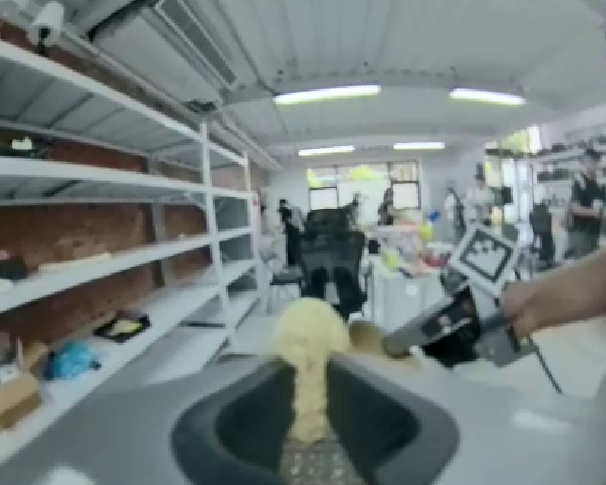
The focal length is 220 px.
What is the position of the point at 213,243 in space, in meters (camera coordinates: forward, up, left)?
(1.702, -0.006, 0.718)

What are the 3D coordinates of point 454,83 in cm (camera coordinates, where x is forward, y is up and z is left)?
(204.2, 198.4, -188.0)

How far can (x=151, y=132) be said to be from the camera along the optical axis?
4.122 ft

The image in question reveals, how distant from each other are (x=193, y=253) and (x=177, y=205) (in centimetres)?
57.6

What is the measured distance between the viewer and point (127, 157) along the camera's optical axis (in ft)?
4.79

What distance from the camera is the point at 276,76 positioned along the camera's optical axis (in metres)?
2.23

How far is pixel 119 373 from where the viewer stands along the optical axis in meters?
1.11

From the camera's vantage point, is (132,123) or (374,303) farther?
(374,303)

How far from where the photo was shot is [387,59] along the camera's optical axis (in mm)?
1896

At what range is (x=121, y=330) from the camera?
0.90 metres

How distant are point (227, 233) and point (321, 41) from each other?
209.2 centimetres

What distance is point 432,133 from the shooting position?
3715mm

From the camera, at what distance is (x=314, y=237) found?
1.40 m

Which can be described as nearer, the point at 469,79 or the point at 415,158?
the point at 469,79

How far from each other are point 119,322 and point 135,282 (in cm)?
64.2

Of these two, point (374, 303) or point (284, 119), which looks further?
point (284, 119)

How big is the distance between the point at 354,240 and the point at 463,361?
1.20 metres

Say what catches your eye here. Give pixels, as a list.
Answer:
- sponge (308,335)
